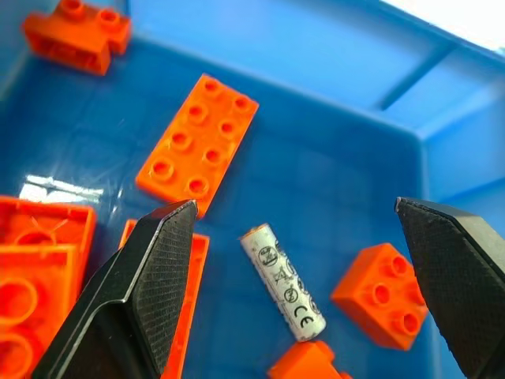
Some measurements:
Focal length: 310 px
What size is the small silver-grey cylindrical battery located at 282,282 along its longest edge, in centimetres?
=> Maybe 4.7 centimetres.
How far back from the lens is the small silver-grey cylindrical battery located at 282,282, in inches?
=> Estimated at 4.8 inches.
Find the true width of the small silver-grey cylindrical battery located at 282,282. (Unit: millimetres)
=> Close to 13 millimetres.
